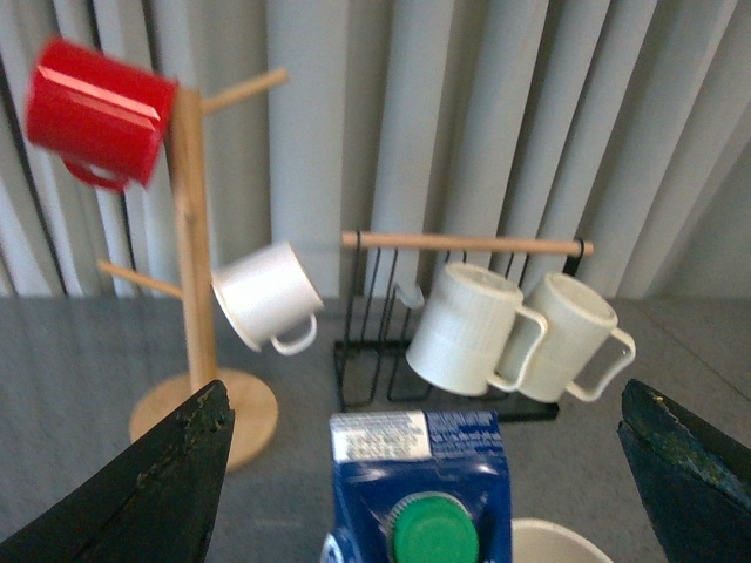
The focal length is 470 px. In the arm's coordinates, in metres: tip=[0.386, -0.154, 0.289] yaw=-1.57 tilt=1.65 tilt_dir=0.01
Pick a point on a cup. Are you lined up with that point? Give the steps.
Cup: at (266, 296)
Spot straight below the gripper: below the image
Gap right in the image ≈ -0.078 m
Gap up in the image ≈ 0.243 m
Image right, in the arm's axes = (cos(yaw), sin(yaw)) = (cos(-1.57), sin(-1.57)) = (0.001, -1.000)
Image up, in the arm's axes = (-sin(yaw), cos(yaw)) = (1.000, 0.001)
Move = gap right * image right + gap up * image up = -0.078 * (0.001, -1.000) + 0.243 * (1.000, 0.001) = (0.243, 0.078) m
New position = tip + move = (0.386, -0.154) + (0.243, 0.078) = (0.629, -0.076) m
Distance to move = sqrt(0.243^2 + 0.078^2) = 0.255 m
Lined up (within 0.02 m)? 0.255 >= 0.02, so no
